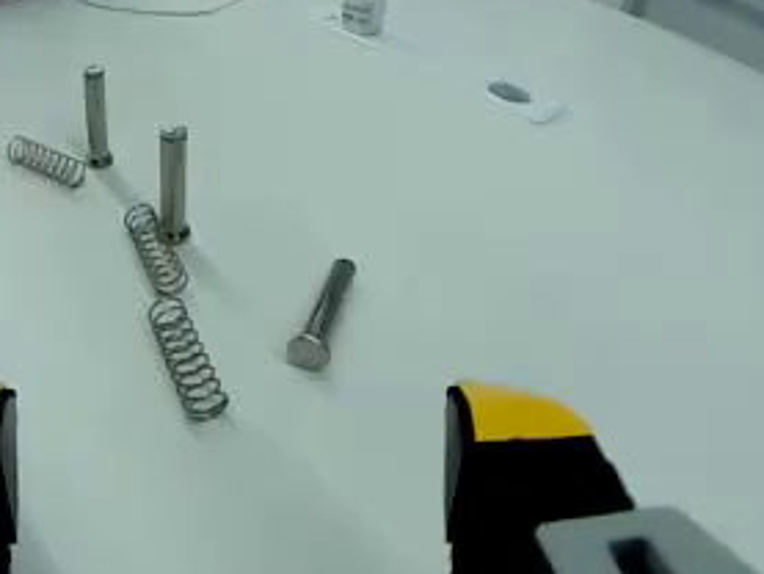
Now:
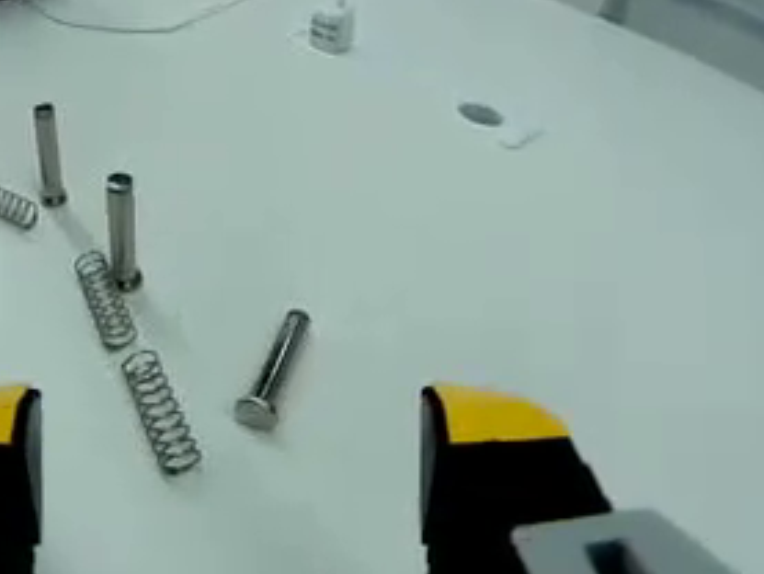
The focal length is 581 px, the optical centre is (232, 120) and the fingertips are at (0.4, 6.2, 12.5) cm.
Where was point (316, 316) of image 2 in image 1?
[361, 266]
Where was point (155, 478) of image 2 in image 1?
[181, 424]
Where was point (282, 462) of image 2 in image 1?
[321, 405]
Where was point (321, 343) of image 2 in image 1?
[364, 292]
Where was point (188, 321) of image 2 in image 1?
[233, 271]
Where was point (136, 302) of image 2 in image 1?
[186, 252]
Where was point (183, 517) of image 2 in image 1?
[207, 466]
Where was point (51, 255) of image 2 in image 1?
[98, 210]
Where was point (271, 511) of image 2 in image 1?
[299, 462]
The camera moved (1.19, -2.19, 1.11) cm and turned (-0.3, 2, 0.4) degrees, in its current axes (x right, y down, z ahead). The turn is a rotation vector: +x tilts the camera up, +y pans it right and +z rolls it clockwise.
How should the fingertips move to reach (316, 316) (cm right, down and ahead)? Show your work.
In image 1: (361, 266)
Lens distortion: small
Corrected for the turn = (361, 266) rotated by (0.3, -2, -0.4) degrees = (341, 261)
Parallax in y = 261 − 316 = -55 px
Pixels from centre = 261 − 120 = 141 px
Depth = (focal length × move down − pixels from centre × move ahead) / parallax = (581 × (-2.19) − 141 × 1.11) / (-55) = (-1272.39 − 156.51) / (-55) = -1428.9 / (-55) = 26.0 cm
Right of the camera ≈ 4.0 cm
Down from the camera ≈ 9.2 cm
Offset = (right, down, depth) − fingertips = (4.0, 9.2, 26.0) − (0.4, 6.2, 12.5) = (3.6, 3.0, 13.5) cm
Would closing now pinch that exact spot? no
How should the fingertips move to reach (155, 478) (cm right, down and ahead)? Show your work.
In image 1: (181, 424)
Lens distortion: too large to triangulate
Estimated depth ≈ 17.3 cm
Right of the camera ≈ -2.7 cm
Down from the camera ≈ 12.4 cm
Offset = (right, down, depth) − fingertips = (-2.7, 12.4, 17.3) − (0.4, 6.2, 12.5) = (-3.1, 6.2, 4.8) cm
Would closing now pinch that exact spot? no
